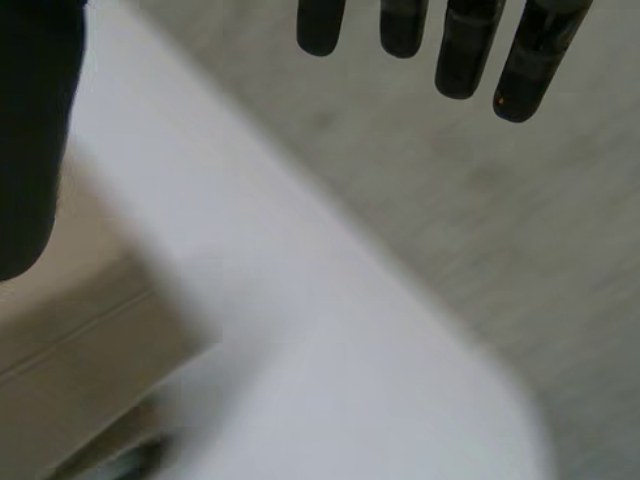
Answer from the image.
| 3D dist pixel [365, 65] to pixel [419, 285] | 280 mm |
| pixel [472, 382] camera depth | 611 mm |
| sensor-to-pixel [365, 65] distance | 612 mm |
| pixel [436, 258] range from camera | 657 mm |
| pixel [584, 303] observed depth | 621 mm |
